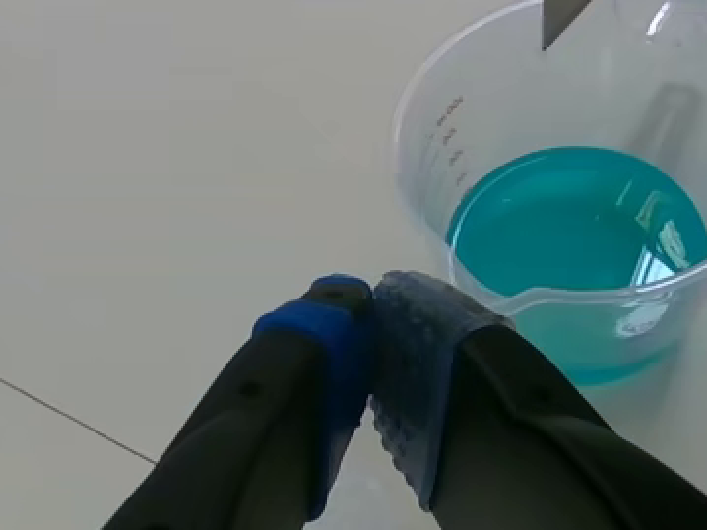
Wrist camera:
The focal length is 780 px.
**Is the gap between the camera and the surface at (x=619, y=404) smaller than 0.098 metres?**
nope

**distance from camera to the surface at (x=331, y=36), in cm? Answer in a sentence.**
From the viewpoint of this photo, the surface at (x=331, y=36) is 34.1 centimetres away.

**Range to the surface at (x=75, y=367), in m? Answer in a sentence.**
Looking through the camera, the surface at (x=75, y=367) is about 0.291 metres away.

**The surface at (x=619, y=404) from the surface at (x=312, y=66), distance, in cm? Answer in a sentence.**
distance from the surface at (x=619, y=404) to the surface at (x=312, y=66) is roughly 18.7 centimetres

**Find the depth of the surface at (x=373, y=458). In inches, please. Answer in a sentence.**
The estimated depth of the surface at (x=373, y=458) from the camera is 9.8 inches.

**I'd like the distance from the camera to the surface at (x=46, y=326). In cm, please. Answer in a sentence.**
The surface at (x=46, y=326) is at a depth of 30.4 centimetres.

